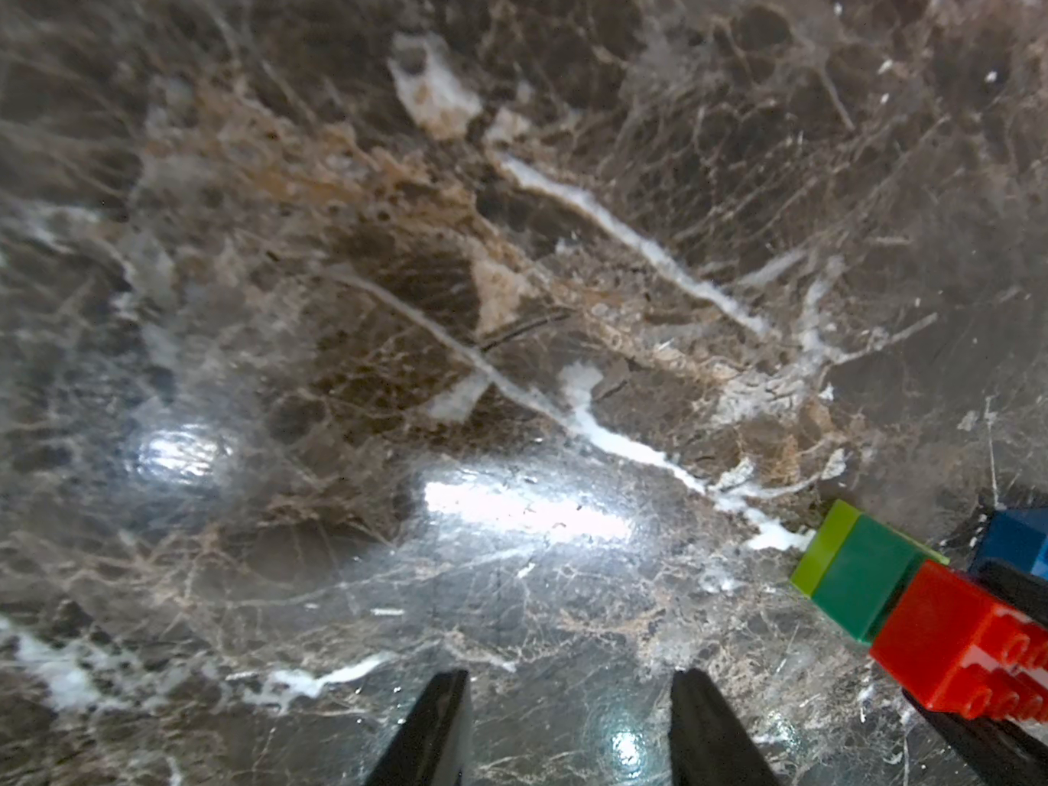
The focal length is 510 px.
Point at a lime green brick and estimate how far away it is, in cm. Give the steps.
Pixel: (842, 514)
Edges: (799, 588), (849, 504)
Apparent size = √((849 − 799)² + (588 − 504)²) = 98 px
Real size ≈ 3.1 cm
Distance from the camera = focal length × real size ÷ apparent size = 510 × 3.1 ÷ 98 = 16.1 cm
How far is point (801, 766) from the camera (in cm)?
22.3
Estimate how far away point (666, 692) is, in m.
0.172
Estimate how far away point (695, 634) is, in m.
0.168
